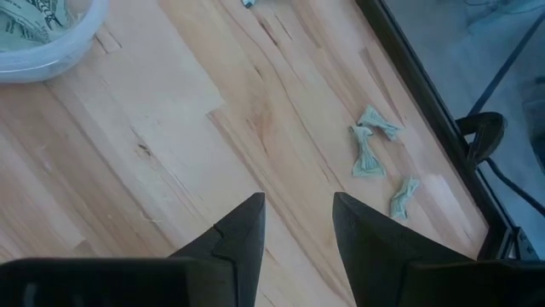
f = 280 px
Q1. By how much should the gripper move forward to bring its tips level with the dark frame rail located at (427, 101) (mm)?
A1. 251

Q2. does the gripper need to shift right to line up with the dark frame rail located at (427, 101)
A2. Yes.

